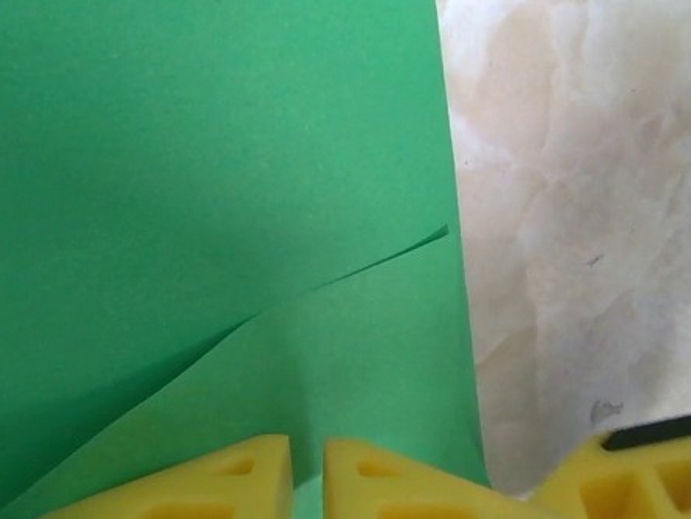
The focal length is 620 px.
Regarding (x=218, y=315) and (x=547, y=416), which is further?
(x=547, y=416)

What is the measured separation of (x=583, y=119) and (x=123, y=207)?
0.093 metres

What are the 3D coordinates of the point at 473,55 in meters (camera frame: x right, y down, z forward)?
(0.021, -0.033, 0.101)

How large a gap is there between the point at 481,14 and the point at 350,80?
1.16 inches

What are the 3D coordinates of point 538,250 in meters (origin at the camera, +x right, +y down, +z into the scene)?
(0.038, -0.002, 0.125)

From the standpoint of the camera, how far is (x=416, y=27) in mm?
91

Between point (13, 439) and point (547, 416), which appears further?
point (547, 416)

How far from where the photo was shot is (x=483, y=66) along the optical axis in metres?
0.103

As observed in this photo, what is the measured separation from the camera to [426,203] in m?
0.100

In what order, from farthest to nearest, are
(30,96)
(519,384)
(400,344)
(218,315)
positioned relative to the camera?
(519,384) → (400,344) → (218,315) → (30,96)

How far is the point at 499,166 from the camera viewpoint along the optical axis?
111 mm

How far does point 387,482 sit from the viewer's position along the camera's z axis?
75 mm

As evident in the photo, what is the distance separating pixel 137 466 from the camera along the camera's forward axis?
0.075 metres

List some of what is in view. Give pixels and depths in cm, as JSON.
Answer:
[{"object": "green paper", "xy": [124, 91], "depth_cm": 6.6}]

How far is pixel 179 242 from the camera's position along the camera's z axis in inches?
2.94

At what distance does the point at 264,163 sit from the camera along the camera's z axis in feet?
0.261
